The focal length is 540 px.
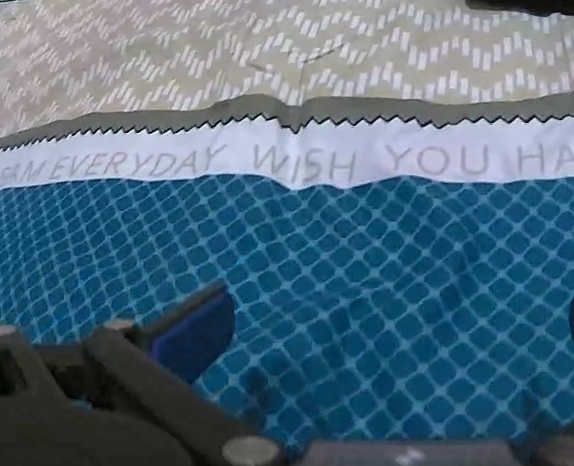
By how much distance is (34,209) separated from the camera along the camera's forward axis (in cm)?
33.7

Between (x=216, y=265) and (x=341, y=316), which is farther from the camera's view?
(x=216, y=265)

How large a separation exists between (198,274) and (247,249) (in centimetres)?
2.8

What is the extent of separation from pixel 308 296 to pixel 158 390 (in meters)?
0.162

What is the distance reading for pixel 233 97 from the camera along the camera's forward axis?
0.332 meters

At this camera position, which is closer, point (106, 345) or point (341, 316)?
point (106, 345)

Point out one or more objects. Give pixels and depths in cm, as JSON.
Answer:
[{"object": "bedspread", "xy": [324, 18], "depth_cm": 36.0}]

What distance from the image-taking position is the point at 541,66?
0.284 metres

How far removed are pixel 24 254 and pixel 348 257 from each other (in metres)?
0.202

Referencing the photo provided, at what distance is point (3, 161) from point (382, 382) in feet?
1.120

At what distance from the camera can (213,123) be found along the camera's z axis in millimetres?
326

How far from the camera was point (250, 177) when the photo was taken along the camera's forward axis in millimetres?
291

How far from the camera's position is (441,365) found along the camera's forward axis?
208mm

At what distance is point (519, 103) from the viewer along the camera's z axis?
0.900ft

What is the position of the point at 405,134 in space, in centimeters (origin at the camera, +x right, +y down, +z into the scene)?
(6.4, -5.3, 28.4)

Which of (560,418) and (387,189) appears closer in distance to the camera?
(560,418)

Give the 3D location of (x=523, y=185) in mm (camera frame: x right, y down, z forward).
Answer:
(116, -22, 246)

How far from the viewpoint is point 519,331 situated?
206 mm
